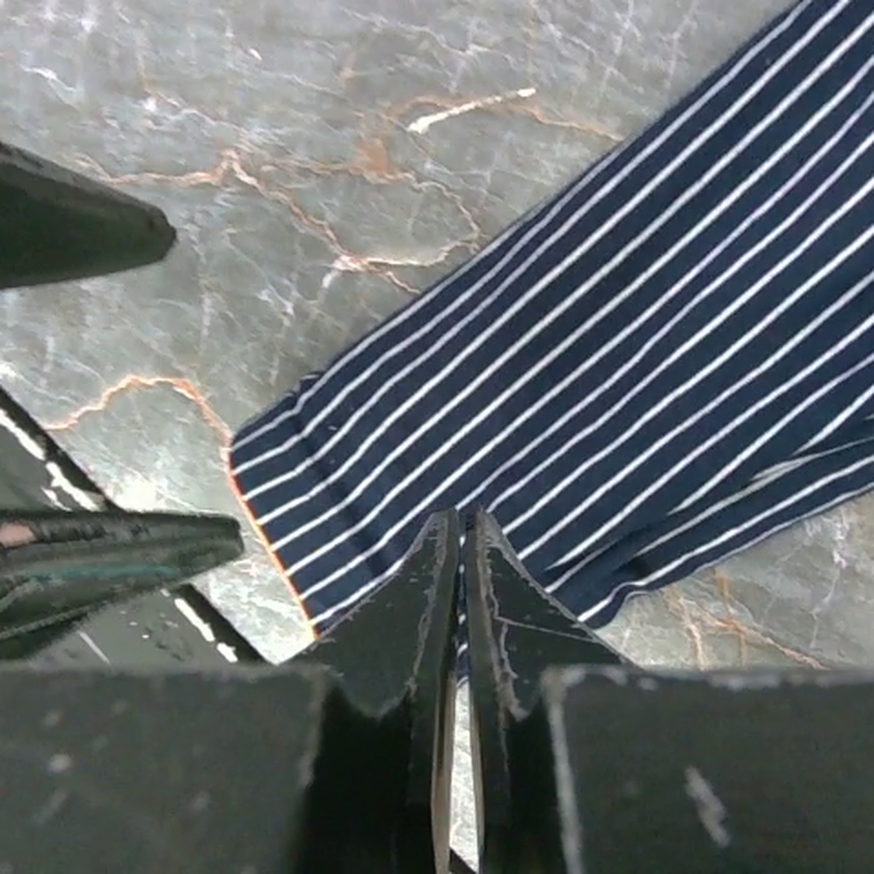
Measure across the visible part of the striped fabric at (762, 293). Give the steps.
Physical size ~ 9.1 cm
Endpoints: (678, 107), (855, 496)
Apparent size = sqrt((855 - 678)**2 + (496 - 107)**2) = 427 px
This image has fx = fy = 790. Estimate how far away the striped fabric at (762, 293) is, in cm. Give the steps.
Depth = focal length * physical size / apparent size = 790 * 9.1 / 427 = 16.8 cm
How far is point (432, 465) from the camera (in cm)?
19.4
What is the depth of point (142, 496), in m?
0.245
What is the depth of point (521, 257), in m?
0.185
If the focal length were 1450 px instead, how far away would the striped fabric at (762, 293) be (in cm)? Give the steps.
Depth = focal length * physical size / apparent size = 1450 * 9.1 / 427 = 30.9 cm
